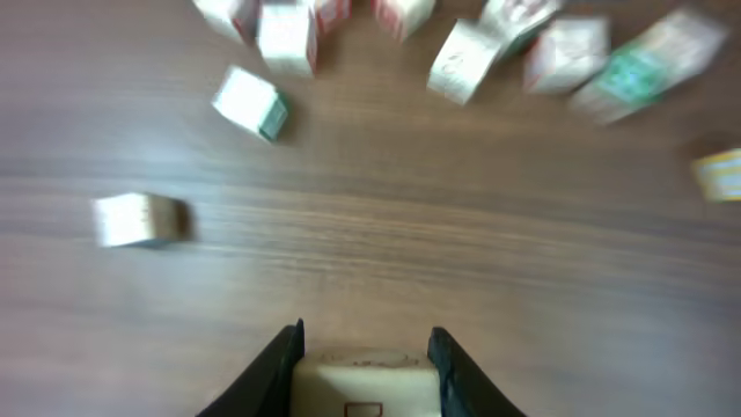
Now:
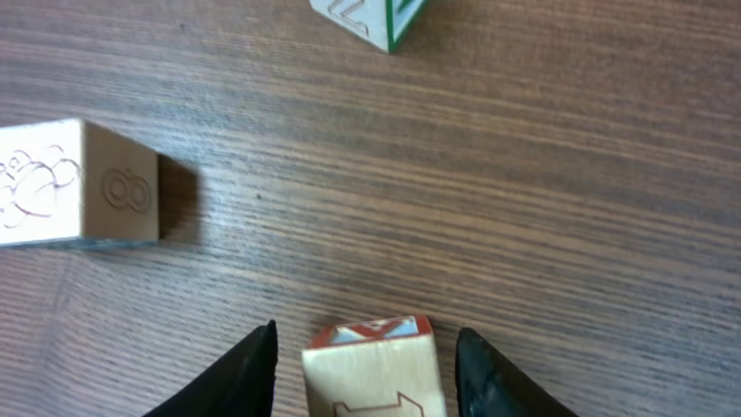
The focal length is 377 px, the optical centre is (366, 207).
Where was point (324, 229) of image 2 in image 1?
[250, 223]
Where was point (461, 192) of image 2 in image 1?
[307, 199]
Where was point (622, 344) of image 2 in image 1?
[377, 253]
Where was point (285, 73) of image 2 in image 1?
[224, 154]
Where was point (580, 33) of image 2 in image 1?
[352, 120]
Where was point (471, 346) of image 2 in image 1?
on the gripper
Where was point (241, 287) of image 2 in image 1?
[217, 253]
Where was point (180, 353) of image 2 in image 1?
[195, 285]
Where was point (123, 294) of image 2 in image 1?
[165, 264]
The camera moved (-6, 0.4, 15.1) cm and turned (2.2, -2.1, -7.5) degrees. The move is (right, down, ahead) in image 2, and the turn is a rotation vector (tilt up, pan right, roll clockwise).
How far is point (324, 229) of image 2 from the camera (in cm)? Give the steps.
Match in image 1: (250, 223)
Lens distortion: small
With the camera's turn undone = (250, 223) rotated by (-2.2, 2.1, 7.5) degrees = (263, 223)
Shift in x = 263 − 324 = -61 px
Pixels from centre = 263 − 366 = -103 px
Depth = (focal length × move right − pixels from centre × move ahead) / shift = (377 × (-6) − (-103) × 15.1) / (-61) = (-2262 − (-1555.3)) / (-61) = -706.7 / (-61) = 11.6 cm
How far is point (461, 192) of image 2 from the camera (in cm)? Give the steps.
Match in image 1: (307, 199)
Lens distortion: small
With the camera's turn undone = (307, 199) rotated by (-2.2, 2.1, 7.5) degrees = (322, 207)
Shift in x = 322 − 461 = -139 px
Pixels from centre = 322 − 366 = -44 px
Depth = (focal length × move right − pixels from centre × move ahead) / shift = (377 × (-6) − (-44) × 15.1) / (-139) = (-2262 − (-664.4)) / (-139) = -1597.6 / (-139) = 11.5 cm
